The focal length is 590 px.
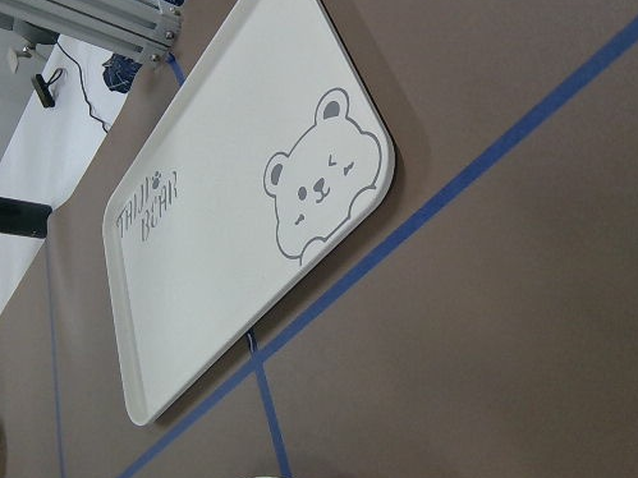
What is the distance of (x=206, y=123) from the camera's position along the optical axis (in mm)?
551

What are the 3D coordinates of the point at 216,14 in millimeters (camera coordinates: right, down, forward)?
(-98, -216, 567)

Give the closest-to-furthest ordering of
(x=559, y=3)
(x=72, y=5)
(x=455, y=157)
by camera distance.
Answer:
1. (x=559, y=3)
2. (x=455, y=157)
3. (x=72, y=5)

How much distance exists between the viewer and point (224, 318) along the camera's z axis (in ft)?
1.576

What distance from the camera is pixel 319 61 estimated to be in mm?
434

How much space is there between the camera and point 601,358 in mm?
257

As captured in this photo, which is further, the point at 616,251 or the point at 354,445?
the point at 354,445

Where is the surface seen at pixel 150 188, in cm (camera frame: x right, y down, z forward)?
(-17.6, -5.3, 62.1)

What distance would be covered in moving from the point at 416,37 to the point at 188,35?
31.7 centimetres

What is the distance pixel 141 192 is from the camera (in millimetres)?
636

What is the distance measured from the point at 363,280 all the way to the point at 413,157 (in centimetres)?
8.3

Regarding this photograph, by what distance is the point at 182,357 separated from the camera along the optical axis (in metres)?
0.521

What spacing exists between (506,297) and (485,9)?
6.41 inches

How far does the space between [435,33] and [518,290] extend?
0.544 feet

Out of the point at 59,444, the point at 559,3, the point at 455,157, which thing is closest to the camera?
the point at 559,3

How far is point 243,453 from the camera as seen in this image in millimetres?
442

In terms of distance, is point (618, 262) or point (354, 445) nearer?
point (618, 262)

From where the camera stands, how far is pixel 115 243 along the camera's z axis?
2.174 feet

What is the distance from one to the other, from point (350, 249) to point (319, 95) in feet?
0.401

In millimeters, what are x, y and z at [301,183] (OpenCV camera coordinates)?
(-13, -40, 429)

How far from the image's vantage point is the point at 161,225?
0.589 metres

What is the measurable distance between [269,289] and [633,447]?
0.263 m

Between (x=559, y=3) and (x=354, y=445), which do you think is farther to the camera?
(x=354, y=445)
